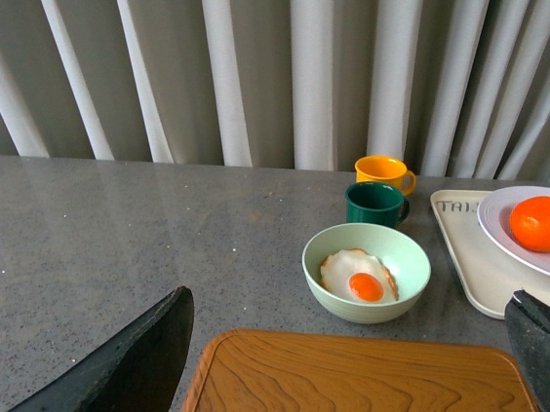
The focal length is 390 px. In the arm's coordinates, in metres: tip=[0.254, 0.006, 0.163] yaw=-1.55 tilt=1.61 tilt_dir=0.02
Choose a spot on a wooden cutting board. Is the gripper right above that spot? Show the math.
Wooden cutting board: at (267, 388)
Where the gripper would land: below the image
Offset right in the image ≈ -0.039 m
Offset up in the image ≈ 0.137 m
Image right, in the arm's axes = (cos(yaw), sin(yaw)) = (cos(-1.55), sin(-1.55)) = (0.021, -1.000)
Image up, in the arm's axes = (-sin(yaw), cos(yaw)) = (1.000, 0.021)
Move = offset right × image right + offset up × image up = -0.039 × (0.021, -1.000) + 0.137 × (1.000, 0.021) = (0.136, 0.042) m
Target = tip + move = (0.254, 0.006) + (0.136, 0.042) = (0.390, 0.048) m
Length of the move = √(0.136² + 0.042²) = 0.142 m
Lined up (within 0.02 m)? 0.142 ≥ 0.02, so no
